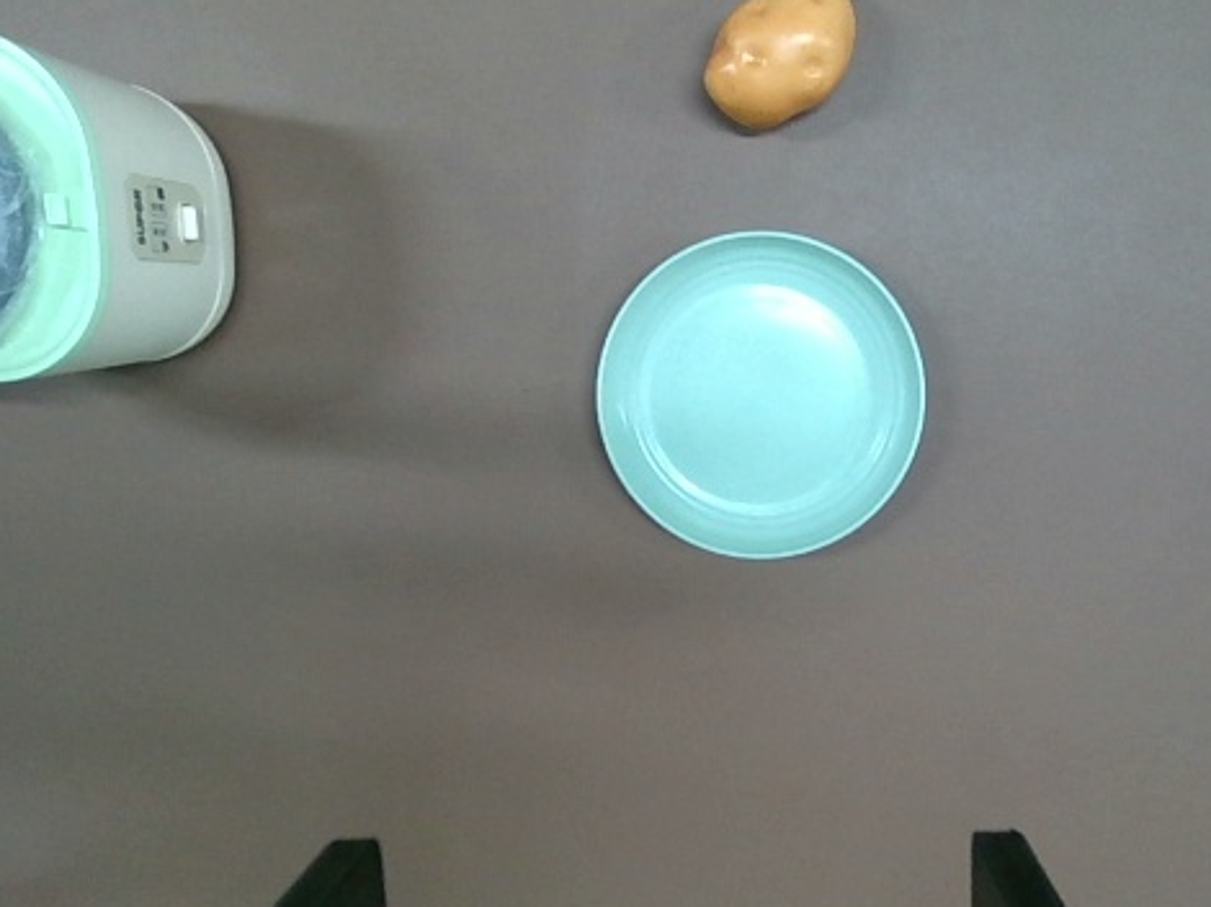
Q: Ignore everything else; how wide is the pale green plate at (761, 395)?
A: Around 7.8 in, I'd say.
Q: How much distance separates the camera from the potato at (781, 50)?
A: Depth: 21.0 in.
Q: For this image, determine the depth of the small button panel at (168, 220).
A: 20.4 in.
Q: How distant is the small button panel at (168, 220) from the potato at (781, 50)?
A: About 13.3 in, straight-line.
